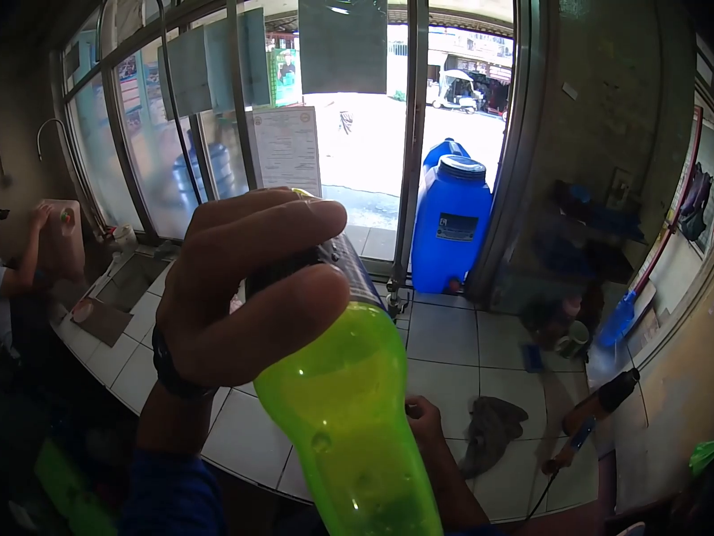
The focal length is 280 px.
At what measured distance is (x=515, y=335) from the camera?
2.300ft

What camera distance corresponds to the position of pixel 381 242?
1.067 meters

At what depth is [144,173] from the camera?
4.555 feet

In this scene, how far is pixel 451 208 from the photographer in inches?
24.30

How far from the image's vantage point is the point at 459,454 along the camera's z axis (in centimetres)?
46.7

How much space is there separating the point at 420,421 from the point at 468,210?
49.1 cm

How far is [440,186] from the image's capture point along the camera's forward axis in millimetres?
611

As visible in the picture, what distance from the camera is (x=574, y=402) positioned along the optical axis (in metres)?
0.502

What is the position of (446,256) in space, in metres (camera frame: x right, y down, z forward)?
(0.247, -0.032, 0.731)

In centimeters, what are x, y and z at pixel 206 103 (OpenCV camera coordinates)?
(-42.7, -46.9, 59.0)

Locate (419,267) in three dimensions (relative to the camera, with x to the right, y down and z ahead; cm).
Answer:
(18.4, -0.2, 80.0)

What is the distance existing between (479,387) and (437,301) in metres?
0.322

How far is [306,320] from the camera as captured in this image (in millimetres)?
65

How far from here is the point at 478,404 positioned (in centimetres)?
53.0
